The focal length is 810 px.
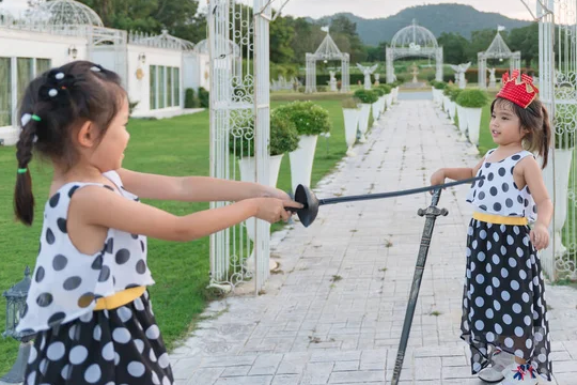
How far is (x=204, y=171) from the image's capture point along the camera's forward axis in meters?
13.0

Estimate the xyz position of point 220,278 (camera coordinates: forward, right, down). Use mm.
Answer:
(5786, -485, 614)

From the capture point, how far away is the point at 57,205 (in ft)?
6.72

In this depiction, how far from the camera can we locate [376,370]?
384 cm

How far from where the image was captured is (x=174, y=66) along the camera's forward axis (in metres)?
31.7

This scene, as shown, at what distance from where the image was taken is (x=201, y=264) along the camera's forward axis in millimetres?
6641

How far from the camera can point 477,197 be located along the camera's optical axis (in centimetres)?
348

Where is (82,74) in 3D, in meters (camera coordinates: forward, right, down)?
(2.03, -0.52, -0.30)

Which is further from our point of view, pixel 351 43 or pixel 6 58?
pixel 351 43

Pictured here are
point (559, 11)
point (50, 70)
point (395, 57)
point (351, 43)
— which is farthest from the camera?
point (351, 43)

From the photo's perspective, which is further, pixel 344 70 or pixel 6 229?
pixel 344 70

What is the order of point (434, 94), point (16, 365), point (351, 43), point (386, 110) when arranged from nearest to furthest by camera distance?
point (16, 365) < point (386, 110) < point (434, 94) < point (351, 43)

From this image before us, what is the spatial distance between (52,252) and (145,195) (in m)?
0.42

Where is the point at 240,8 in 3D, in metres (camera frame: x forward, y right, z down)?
(5.76, -0.34, -1.31)

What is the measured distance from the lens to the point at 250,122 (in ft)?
19.1

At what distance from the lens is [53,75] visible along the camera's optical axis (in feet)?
6.66

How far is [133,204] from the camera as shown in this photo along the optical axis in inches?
78.9

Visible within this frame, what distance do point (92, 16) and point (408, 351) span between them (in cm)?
2533

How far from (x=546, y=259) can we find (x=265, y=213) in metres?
4.32

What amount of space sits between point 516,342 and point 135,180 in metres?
1.86

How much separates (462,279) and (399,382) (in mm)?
2422

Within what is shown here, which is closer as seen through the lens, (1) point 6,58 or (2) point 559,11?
(2) point 559,11

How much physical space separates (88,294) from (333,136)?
17.6 metres
